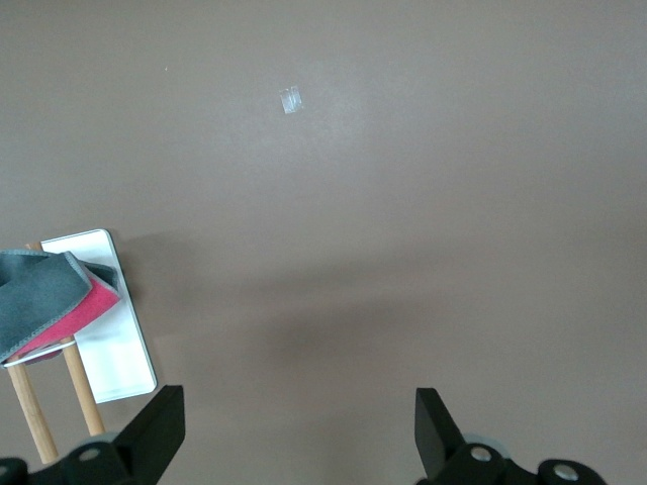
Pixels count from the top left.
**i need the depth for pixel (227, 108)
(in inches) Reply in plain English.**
Pixel (227, 108) is at a depth of 19.6 inches.

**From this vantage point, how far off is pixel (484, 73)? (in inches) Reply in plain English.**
From the lens, pixel (484, 73) is about 19.5 inches away.

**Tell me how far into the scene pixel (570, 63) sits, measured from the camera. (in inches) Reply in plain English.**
From where the picture was taken, pixel (570, 63) is about 19.5 inches away.

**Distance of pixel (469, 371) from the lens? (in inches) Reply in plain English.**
Pixel (469, 371) has a depth from the camera of 22.2 inches.

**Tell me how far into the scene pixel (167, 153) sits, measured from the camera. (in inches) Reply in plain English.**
From the lens, pixel (167, 153) is about 19.9 inches away.

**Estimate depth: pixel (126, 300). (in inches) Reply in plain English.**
Pixel (126, 300) lies at roughly 21.0 inches from the camera.

